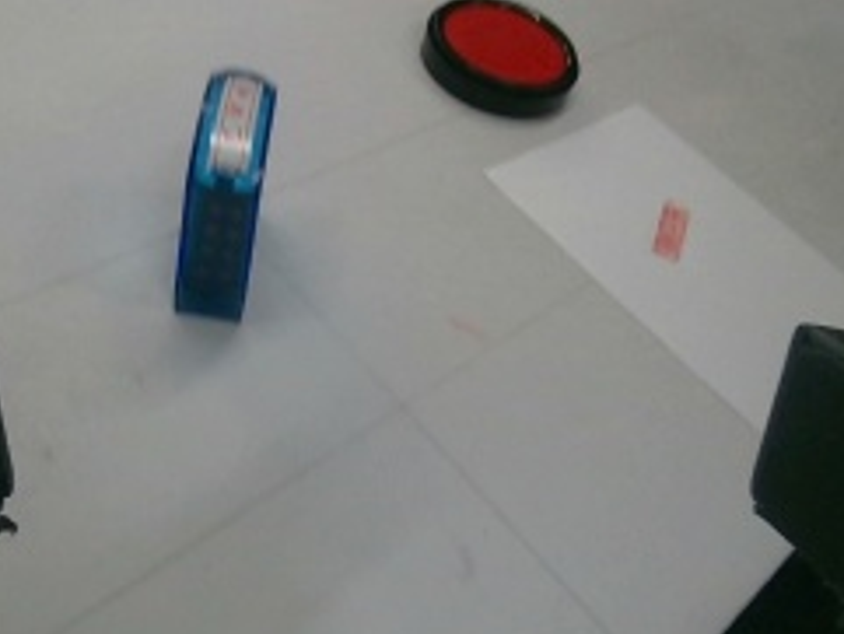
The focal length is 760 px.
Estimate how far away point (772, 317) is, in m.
0.289
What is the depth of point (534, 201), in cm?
29.5
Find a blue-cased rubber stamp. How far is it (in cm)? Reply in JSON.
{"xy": [229, 155], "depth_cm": 20.0}
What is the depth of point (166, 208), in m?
0.254
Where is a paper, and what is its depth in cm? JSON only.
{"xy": [670, 236], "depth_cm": 30.1}
